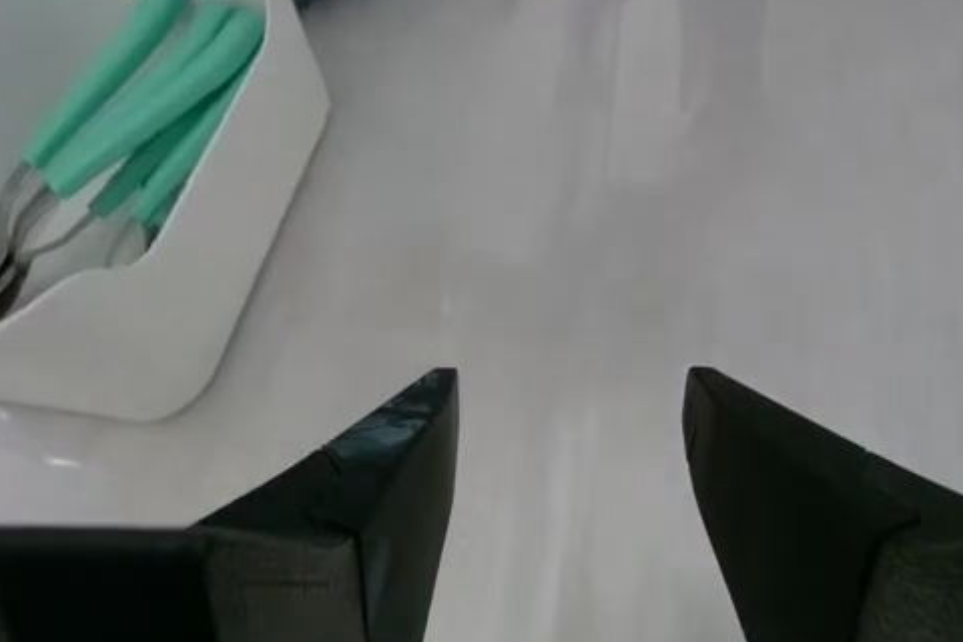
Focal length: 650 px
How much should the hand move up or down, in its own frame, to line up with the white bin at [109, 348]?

1.2 inches down

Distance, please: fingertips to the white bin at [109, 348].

about 6.4 inches

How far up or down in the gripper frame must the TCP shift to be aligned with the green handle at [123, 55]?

2.2 inches up

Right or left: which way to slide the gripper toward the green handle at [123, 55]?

left

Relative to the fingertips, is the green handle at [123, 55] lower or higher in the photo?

higher

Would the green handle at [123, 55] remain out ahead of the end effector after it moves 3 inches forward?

yes

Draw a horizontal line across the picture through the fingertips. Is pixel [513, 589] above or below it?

below

